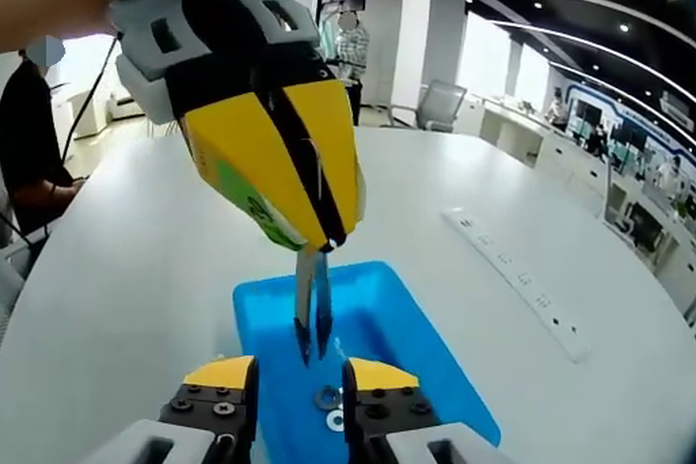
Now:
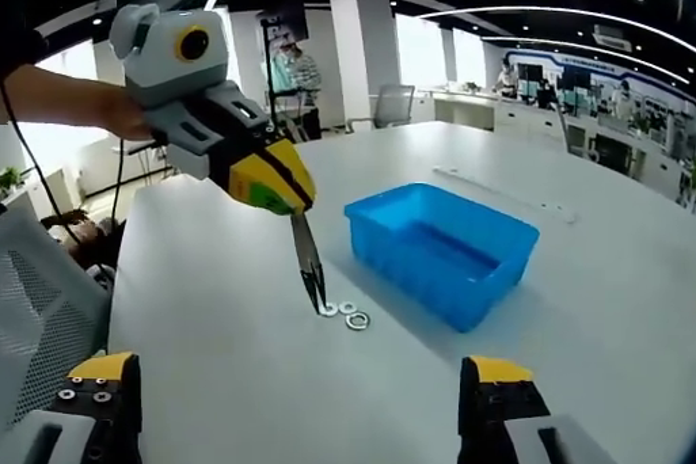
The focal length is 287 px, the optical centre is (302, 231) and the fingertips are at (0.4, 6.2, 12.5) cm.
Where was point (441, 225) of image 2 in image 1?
[391, 336]
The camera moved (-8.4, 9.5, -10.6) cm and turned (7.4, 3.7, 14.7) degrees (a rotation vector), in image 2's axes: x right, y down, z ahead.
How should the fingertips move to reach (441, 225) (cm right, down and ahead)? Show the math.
Same point in image 1: (391, 336)
Lens distortion: small
Without the rotation = (391, 336) rotated by (-7.4, -3.7, -14.7) degrees = (404, 352)
Parallax in y = 352 - 225 = 127 px
Pixels from centre = 352 - 231 = 121 px
Depth = (focal length · move down - pixels from centre · move ahead) / parallax = (287 · 9.5 - 121 · (-10.6)) / 127 = (2726.5 - (-1282.6)) / 127 = 4009.1 / 127 = 31.6 cm
Right of the camera ≈ 16.6 cm
Down from the camera ≈ -0.7 cm
From the fingertips = (right, down, depth) - fingertips = (16.6, -0.7, 31.6) - (0.4, 6.2, 12.5) = (16.2, -6.9, 19.1) cm
Between the fingers? no
